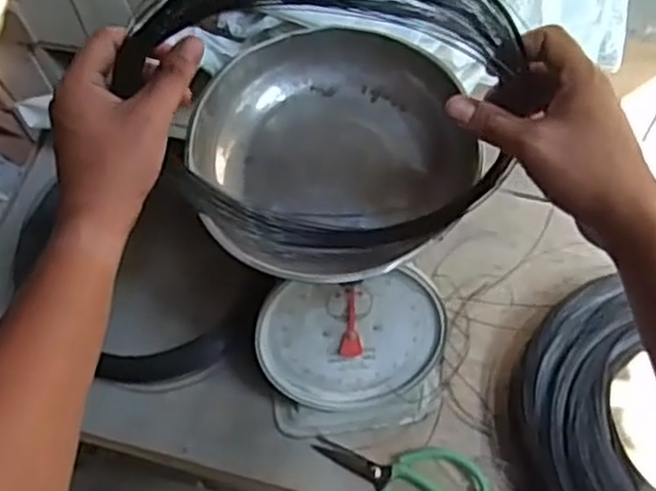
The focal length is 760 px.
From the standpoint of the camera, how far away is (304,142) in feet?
2.302

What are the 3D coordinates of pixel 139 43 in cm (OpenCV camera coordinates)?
(-11.5, -12.3, 45.4)

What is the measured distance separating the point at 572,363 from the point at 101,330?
491 mm

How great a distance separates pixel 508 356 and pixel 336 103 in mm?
349

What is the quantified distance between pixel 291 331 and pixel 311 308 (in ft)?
0.104

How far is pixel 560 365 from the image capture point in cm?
77.2

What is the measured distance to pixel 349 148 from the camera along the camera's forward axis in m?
0.711

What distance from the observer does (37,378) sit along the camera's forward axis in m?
0.406

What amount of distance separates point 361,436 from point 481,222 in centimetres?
29.8

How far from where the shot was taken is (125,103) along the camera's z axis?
480 mm

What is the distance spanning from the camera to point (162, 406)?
2.819 ft

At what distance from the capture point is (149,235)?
0.951 metres

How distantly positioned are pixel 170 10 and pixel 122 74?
5.7 centimetres

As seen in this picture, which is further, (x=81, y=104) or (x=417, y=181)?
(x=417, y=181)

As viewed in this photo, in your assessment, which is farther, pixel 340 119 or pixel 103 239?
pixel 340 119

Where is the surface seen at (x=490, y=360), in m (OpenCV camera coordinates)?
(0.178, 0.125, 0.851)

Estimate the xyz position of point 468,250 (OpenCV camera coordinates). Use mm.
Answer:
(171, 5, 933)

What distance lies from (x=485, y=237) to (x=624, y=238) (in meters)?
0.512

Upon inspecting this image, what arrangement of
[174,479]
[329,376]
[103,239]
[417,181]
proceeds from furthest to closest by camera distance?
1. [174,479]
2. [329,376]
3. [417,181]
4. [103,239]

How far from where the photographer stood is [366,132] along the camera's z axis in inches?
28.08

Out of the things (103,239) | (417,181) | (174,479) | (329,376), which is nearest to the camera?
(103,239)

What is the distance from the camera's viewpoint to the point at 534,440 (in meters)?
0.749

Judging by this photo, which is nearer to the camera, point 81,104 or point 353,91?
point 81,104
